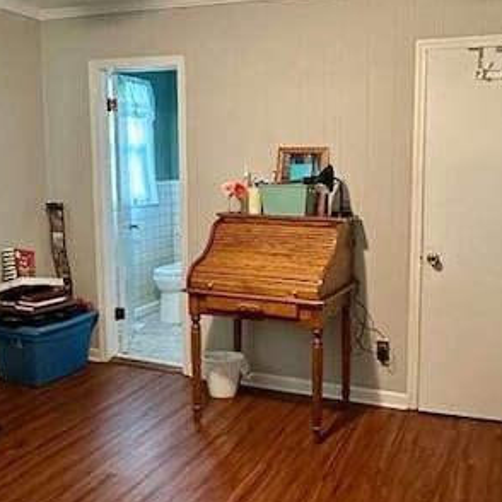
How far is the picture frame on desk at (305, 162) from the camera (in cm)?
326.8
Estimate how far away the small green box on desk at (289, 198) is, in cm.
314.6
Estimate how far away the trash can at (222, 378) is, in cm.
331.4
